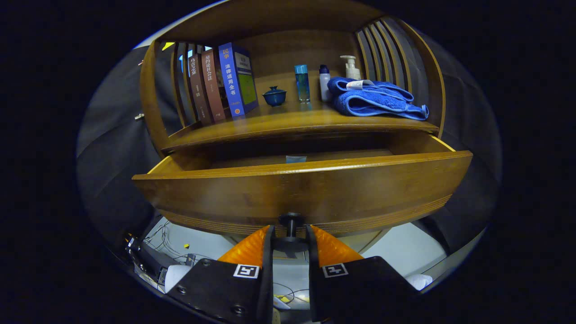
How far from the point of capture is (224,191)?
5.04 inches

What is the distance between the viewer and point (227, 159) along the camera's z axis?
32.4 centimetres

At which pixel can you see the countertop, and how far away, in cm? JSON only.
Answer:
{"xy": [288, 123], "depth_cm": 20.3}

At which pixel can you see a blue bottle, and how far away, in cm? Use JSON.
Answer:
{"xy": [302, 82], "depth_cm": 35.0}

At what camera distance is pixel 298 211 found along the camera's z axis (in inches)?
5.33

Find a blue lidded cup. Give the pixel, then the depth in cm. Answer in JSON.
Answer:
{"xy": [274, 96], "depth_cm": 36.3}

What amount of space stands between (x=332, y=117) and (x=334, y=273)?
0.225 metres

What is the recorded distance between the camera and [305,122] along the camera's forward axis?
199mm

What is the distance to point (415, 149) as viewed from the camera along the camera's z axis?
0.678 feet

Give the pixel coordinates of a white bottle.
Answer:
(325,83)

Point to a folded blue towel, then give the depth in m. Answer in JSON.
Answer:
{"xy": [378, 100], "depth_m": 0.185}

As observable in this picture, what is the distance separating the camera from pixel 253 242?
4.05 inches

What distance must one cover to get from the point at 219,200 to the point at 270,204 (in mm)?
54

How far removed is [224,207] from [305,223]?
0.289ft

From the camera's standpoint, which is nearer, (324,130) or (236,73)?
(324,130)

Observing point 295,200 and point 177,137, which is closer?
point 295,200

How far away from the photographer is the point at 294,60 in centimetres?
37.5

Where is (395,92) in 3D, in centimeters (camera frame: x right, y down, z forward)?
(19.4, -16.3, 18.6)

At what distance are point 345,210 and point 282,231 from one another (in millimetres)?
72

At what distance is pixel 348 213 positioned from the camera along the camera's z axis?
13.5 cm

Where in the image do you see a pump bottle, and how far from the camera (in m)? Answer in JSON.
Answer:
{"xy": [350, 67], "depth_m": 0.308}

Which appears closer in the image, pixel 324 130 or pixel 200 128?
pixel 324 130

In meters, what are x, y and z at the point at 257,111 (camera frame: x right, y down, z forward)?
(-0.093, -0.173, 0.363)
